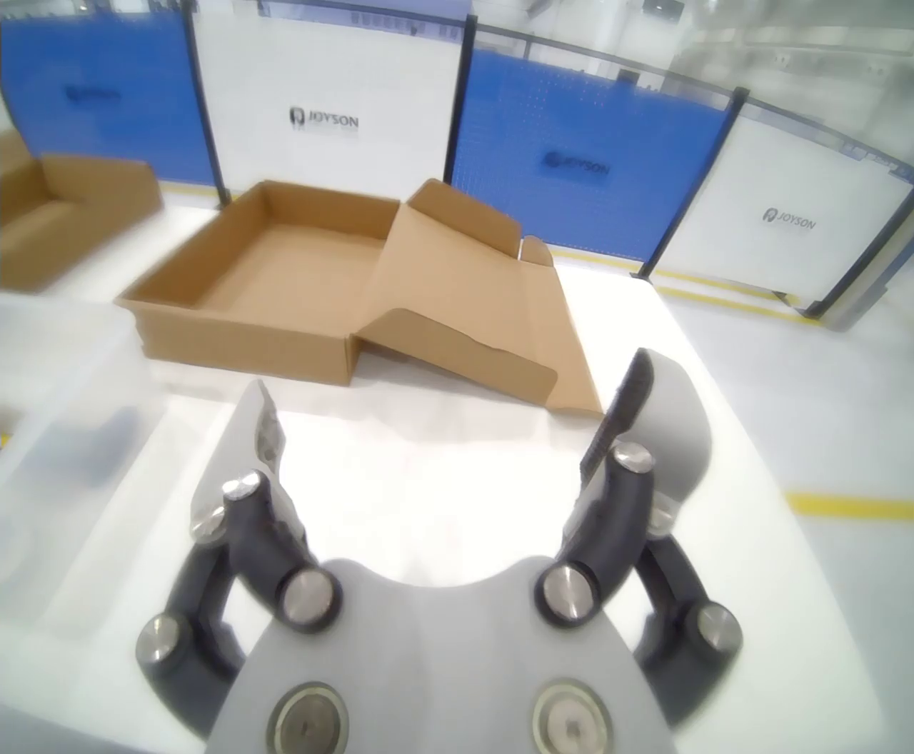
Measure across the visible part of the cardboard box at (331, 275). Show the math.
Real size ≈ 49.0 cm
Opposite edges: (170, 257), (565, 303)
Apparent size = √((565 − 170)² + (303 − 257)²) = 398 px
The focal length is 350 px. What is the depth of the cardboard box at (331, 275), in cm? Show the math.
Depth = focal length × real size / apparent size = 350 × 49.0 / 398 = 43.1 cm
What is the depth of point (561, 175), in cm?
207.9
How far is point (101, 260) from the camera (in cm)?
43.2
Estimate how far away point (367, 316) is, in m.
0.318
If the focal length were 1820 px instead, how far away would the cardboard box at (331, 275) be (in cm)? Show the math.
Depth = focal length × real size / apparent size = 1820 × 49.0 / 398 = 224.1 cm
